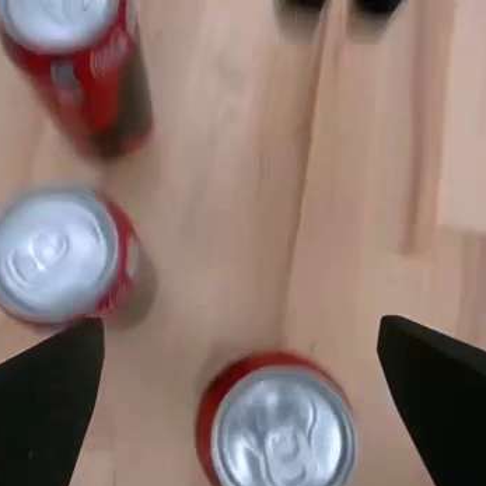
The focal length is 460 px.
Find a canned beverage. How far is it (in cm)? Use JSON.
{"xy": [59, 247], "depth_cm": 18.0}
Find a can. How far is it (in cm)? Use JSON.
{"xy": [72, 44], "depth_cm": 19.7}
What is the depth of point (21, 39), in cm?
19.9
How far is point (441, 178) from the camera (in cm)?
31.6
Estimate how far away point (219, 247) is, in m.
0.305
